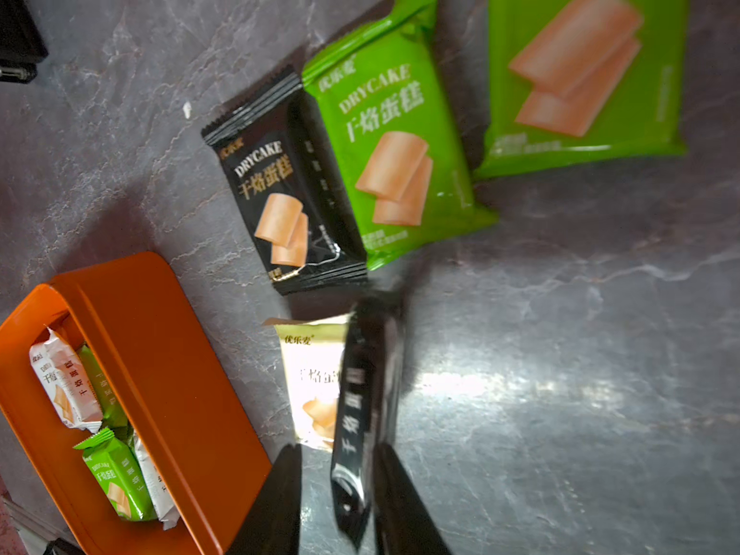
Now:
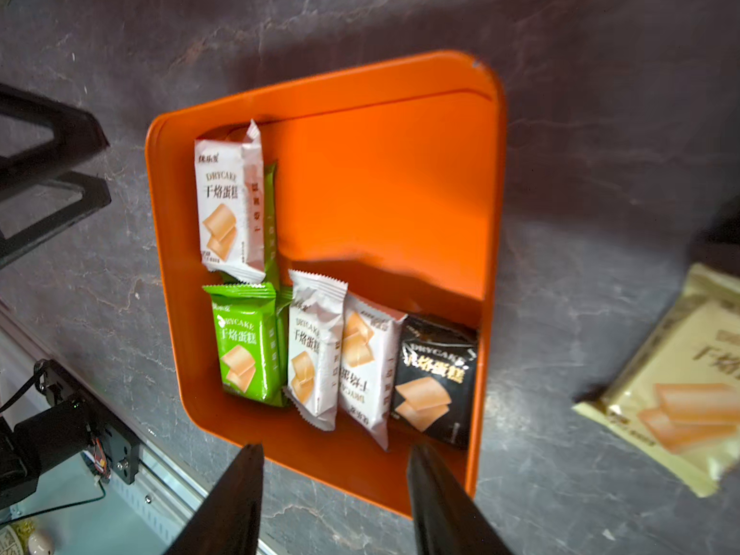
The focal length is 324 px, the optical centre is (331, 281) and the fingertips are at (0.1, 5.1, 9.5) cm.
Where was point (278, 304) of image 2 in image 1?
[122, 438]
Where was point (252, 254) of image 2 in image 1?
[85, 412]
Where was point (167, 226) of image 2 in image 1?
[24, 418]
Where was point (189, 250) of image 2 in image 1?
[57, 423]
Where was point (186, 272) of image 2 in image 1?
[59, 441]
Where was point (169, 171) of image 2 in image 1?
[17, 377]
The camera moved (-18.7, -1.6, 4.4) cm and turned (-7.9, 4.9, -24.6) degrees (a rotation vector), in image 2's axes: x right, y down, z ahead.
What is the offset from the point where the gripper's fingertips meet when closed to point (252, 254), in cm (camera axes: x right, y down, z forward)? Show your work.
Same point in image 1: (85, 412)
Lens distortion: small
Without the rotation = (85, 412) rotated by (7.9, -4.9, 24.6) degrees = (20, 248)
Disparity in x = 20 − 252 = -232 px
Pixels from centre = 20 − 331 = -311 px
Depth = (focal length × move right − pixels from centre × move ahead) ÷ disparity = (324 × (-18.7) − (-311) × 4.4) ÷ (-232) = (-6058.8 − (-1368.4)) ÷ (-232) = -4690.4 ÷ (-232) = 20.2 cm
Right of the camera = (x − centre x) × depth ÷ focal length = (252 − 331) × 20.2 ÷ 324 = -4.9 cm
Down from the camera = (y − centre y) × depth ÷ focal length = (254 − 281) × 20.2 ÷ 324 = -1.7 cm
Offset = (right, down, depth) − fingertips = (-4.9, -1.7, 20.2) − (0.1, 5.1, 9.5) = (-5.0, -6.8, 10.7) cm
Between the fingers? no
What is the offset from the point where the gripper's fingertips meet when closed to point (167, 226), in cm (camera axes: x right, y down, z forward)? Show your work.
Same point in image 1: (24, 418)
Lens distortion: small
Without the rotation = (24, 418) rotated by (7.9, -4.9, 24.6) degrees = (-49, 226)
Disparity in x = -49 − 167 = -216 px
Pixels from centre = -49 − 331 = -380 px
Depth = (focal length × move right − pixels from centre × move ahead) ÷ disparity = (324 × (-18.7) − (-380) × 4.4) ÷ (-216) = (-6058.8 − (-1672)) ÷ (-216) = -4386.8 ÷ (-216) = 20.3 cm
Right of the camera ≈ -10.3 cm
Down from the camera ≈ -3.2 cm
Offset = (right, down, depth) − fingertips = (-10.3, -3.2, 20.3) − (0.1, 5.1, 9.5) = (-10.4, -8.3, 10.8) cm
Between the fingers? no
